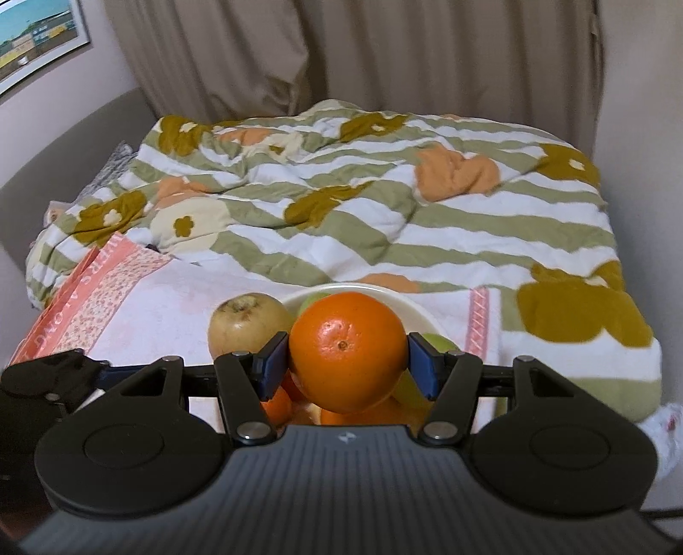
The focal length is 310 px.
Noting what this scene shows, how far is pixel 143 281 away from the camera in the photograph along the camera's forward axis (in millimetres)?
408

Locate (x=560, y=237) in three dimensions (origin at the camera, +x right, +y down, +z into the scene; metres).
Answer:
(0.435, -0.051, 0.539)

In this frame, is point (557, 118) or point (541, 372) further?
point (557, 118)

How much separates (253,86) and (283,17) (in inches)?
14.16

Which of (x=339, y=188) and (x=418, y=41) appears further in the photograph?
(x=418, y=41)

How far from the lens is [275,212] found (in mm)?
760

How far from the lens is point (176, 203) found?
854 mm

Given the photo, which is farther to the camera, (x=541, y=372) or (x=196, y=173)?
(x=196, y=173)

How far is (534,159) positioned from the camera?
72.4 centimetres

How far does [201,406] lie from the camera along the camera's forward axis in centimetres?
25.3

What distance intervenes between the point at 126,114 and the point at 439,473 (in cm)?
187.3

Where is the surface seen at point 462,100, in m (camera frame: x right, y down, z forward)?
(0.457, -0.637, 1.074)

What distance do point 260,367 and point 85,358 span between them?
0.533 feet

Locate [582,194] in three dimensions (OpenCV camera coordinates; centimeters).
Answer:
(57.0, -16.4, 59.7)

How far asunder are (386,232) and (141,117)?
5.166ft

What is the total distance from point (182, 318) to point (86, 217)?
934mm

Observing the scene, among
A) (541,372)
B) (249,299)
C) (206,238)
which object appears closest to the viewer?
(541,372)

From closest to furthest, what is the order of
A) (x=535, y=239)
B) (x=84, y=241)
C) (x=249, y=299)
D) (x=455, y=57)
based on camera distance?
(x=249, y=299) < (x=535, y=239) < (x=84, y=241) < (x=455, y=57)

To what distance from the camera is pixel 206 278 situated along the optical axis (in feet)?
1.329

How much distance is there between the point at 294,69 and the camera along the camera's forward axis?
1053 mm

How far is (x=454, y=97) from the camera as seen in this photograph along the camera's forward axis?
3.530 feet

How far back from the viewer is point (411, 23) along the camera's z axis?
2.988ft
